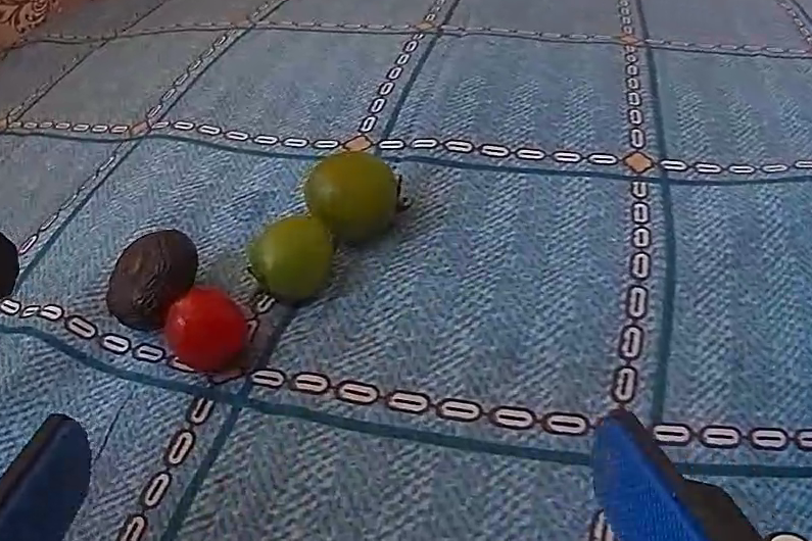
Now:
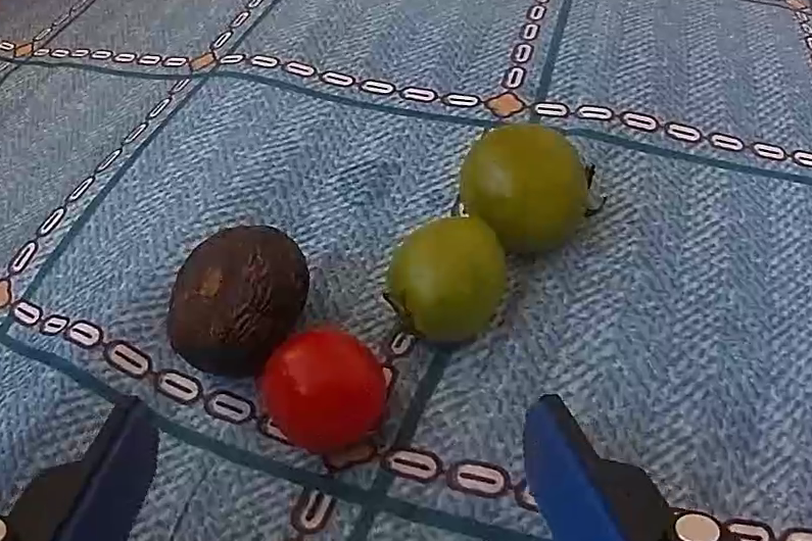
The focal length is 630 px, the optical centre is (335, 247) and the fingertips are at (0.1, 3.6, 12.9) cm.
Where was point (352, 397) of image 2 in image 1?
[219, 331]
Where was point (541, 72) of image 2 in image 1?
[389, 118]
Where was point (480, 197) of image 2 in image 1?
[318, 204]
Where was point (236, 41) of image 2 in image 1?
[164, 111]
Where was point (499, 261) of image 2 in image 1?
[328, 245]
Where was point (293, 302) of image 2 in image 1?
[186, 277]
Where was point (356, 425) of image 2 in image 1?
[225, 352]
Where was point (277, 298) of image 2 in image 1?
[174, 272]
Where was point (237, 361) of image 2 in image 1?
[152, 321]
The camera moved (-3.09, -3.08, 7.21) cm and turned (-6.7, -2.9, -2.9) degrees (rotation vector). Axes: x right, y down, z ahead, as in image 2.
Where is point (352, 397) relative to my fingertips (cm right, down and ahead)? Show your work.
In image 1: (219, 331)
Lens distortion: small
Without the rotation = (219, 331) rotated by (6.7, 2.9, 2.9) degrees = (250, 251)
Parallax in y = 251 - 397 = -146 px
Pixels from centre = 251 - 247 = 4 px
Depth = (focal length · move down - pixels from centre · move ahead) / parallax = (630 · (-3.08) - 4 · 7.21) / (-146) = (-1940.4 - 28.84) / (-146) = -1969.24 / (-146) = 13.5 cm
Right of the camera = (x - centre x) · depth / focal length = (352 - 335) · 13.5 / 630 = 0.4 cm
Down from the camera = (y - centre y) · depth / focal length = (397 - 247) · 13.5 / 630 = 3.2 cm
Offset = (right, down, depth) - fingertips = (0.4, 3.2, 13.5) - (0.1, 3.6, 12.9) = (0.3, -0.4, 0.6) cm
Between the fingers? maybe
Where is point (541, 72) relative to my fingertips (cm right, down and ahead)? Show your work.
In image 1: (389, 118)
Lens distortion: too large to triangulate
Depth ≈ 21.7 cm
Right of the camera ≈ 7.6 cm
Down from the camera ≈ -6.4 cm
Offset = (right, down, depth) - fingertips = (7.6, -6.4, 21.7) - (0.1, 3.6, 12.9) = (7.5, -10.0, 8.8) cm
Between the fingers? no
